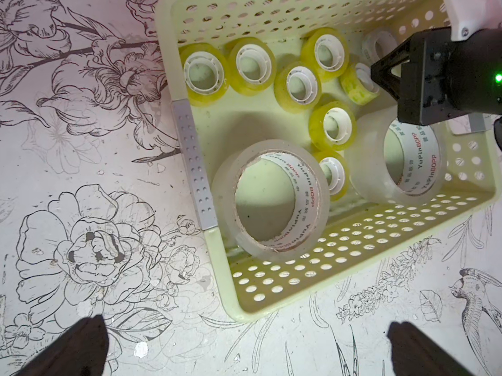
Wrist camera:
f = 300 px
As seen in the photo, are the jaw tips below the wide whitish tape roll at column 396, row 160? yes
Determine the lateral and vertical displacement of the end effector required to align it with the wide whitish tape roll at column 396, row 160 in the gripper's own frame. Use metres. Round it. 0.17 m right, 0.06 m down
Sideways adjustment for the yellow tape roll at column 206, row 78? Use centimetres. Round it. 4 cm left
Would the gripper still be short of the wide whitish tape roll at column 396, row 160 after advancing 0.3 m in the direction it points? no
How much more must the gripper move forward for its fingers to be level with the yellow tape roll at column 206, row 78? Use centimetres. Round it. 21 cm
